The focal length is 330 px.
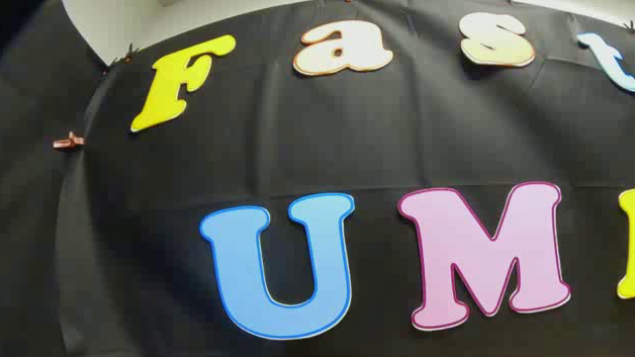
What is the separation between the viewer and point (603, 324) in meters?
0.435

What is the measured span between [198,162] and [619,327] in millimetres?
1083

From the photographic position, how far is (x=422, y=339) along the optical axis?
529 millimetres

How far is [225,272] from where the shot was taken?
2.087 feet

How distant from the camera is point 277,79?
76.4cm

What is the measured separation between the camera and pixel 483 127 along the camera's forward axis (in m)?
0.622

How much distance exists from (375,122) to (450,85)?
0.655 ft

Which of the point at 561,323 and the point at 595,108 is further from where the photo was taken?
the point at 595,108

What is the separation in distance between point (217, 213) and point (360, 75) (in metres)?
0.462

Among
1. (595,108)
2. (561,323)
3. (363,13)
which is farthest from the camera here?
(363,13)

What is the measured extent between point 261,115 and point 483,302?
2.166ft

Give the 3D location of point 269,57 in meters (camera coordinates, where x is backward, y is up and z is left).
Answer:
(-0.787, 0.359, 0.143)

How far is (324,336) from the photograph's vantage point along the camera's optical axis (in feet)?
1.866

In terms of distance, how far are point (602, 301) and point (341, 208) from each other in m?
0.629

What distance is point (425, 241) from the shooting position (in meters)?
0.579

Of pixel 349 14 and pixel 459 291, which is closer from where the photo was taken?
pixel 459 291

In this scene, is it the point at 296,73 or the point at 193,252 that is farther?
the point at 296,73

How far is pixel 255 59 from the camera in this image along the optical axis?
794 millimetres

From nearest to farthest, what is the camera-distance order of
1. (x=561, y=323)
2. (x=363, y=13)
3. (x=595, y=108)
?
(x=561, y=323) → (x=595, y=108) → (x=363, y=13)

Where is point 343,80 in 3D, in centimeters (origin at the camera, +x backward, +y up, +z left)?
(-72.8, 26.0, -4.4)

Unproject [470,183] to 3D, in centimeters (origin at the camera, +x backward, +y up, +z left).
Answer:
(-59.5, -0.2, -30.0)

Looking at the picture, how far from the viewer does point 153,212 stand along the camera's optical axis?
2.339ft

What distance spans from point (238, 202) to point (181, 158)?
8.40 inches
